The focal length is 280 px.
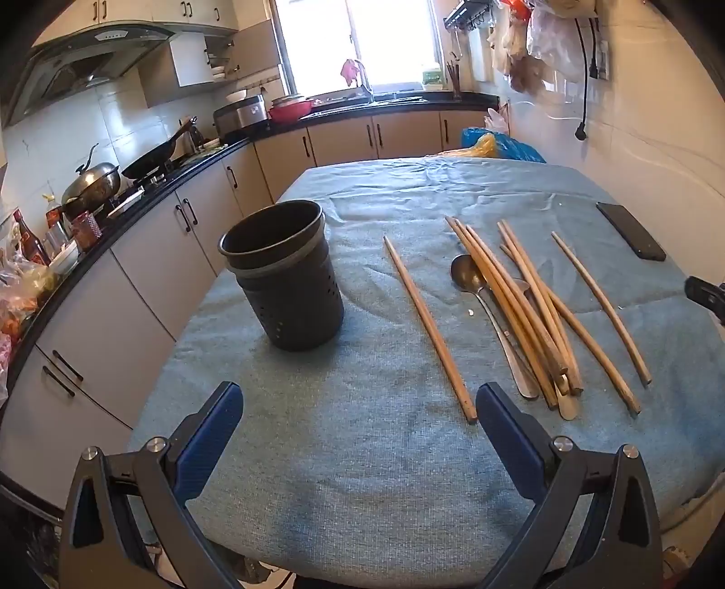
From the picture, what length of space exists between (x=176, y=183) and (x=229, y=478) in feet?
3.710

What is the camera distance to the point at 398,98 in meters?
1.512

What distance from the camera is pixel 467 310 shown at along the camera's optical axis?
23.4cm

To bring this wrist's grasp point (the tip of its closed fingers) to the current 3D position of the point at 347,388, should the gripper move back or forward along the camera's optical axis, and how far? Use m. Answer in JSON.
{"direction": "forward", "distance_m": 0.066}

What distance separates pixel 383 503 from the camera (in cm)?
13.0

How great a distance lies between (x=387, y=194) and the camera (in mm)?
440

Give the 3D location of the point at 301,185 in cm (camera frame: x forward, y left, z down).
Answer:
(54.2, 12.5, -24.9)

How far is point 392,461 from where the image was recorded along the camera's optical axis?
150 millimetres

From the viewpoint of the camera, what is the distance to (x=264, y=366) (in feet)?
0.722

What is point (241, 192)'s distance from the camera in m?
1.340

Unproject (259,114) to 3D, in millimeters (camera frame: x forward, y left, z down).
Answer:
(1292, 598, -1117)

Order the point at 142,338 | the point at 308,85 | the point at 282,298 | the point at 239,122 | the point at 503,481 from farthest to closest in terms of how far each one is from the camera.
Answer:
1. the point at 308,85
2. the point at 239,122
3. the point at 142,338
4. the point at 282,298
5. the point at 503,481

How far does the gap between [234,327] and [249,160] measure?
1507mm

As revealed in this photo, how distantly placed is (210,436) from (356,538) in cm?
10.6

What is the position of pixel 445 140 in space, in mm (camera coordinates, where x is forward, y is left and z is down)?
(1289, -468, -893)

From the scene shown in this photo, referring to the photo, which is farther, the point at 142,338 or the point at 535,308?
the point at 142,338

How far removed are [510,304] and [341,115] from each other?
1486 millimetres

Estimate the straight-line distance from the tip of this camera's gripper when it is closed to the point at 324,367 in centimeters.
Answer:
8.8

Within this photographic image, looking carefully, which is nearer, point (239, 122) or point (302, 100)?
point (239, 122)

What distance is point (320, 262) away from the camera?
7.68 inches

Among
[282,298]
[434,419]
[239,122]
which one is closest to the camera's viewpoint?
[434,419]

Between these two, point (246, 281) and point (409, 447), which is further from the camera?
point (246, 281)

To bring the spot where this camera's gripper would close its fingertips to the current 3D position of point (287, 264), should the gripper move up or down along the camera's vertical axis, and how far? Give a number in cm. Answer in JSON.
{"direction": "up", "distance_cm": 6.0}

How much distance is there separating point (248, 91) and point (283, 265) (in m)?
2.266

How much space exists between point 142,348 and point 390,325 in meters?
0.916

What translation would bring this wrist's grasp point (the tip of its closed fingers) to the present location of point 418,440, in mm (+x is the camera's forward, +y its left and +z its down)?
(28, -37, 52)

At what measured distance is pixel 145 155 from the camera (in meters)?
0.839
